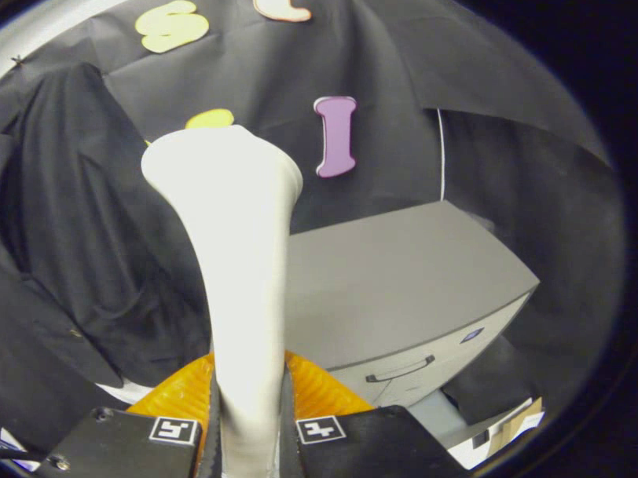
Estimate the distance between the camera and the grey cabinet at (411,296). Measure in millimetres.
380 mm.
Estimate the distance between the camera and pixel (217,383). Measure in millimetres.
90 mm.
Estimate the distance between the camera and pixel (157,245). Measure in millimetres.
276 mm.
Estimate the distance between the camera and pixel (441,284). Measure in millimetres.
390 mm.
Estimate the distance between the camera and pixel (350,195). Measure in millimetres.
877 mm.
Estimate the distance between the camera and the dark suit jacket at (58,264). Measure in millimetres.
209 mm.
